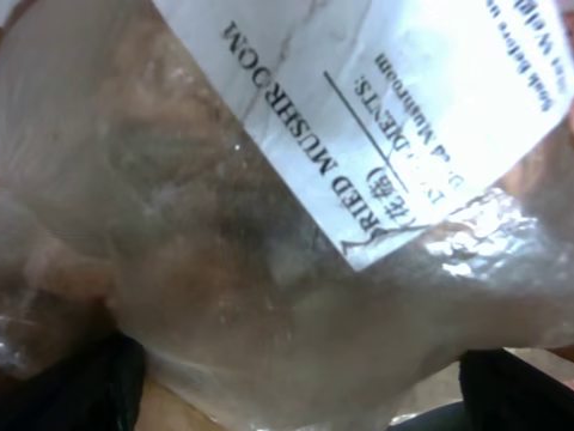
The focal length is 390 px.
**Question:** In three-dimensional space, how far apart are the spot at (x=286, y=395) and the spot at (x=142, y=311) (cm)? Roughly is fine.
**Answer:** 4 centimeters

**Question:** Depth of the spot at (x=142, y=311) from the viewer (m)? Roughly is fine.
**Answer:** 0.09 meters

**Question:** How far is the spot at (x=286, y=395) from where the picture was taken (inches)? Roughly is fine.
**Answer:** 3 inches

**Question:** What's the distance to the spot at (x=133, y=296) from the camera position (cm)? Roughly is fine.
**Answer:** 9 centimeters

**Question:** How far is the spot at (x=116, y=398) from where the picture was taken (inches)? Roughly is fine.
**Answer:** 3 inches

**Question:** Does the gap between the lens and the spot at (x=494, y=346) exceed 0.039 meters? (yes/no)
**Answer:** Yes

